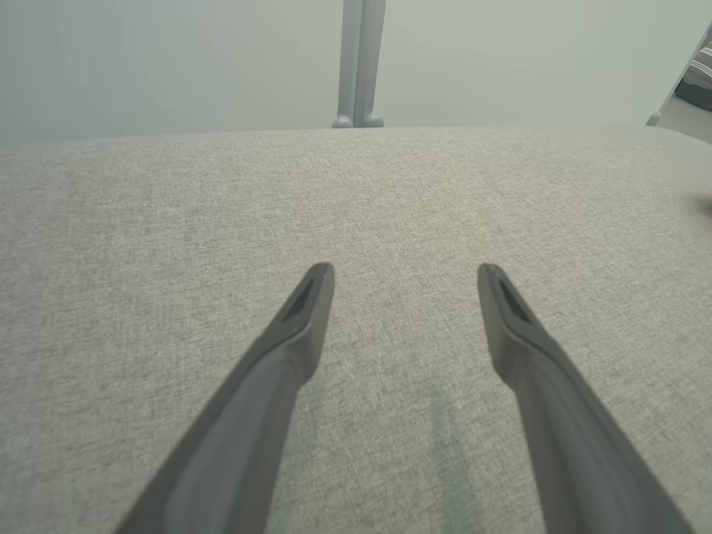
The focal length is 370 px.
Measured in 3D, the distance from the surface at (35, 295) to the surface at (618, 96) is 43.4 inches.
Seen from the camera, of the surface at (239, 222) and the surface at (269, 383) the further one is the surface at (239, 222).
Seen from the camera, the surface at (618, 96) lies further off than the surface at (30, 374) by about 26.9 inches.
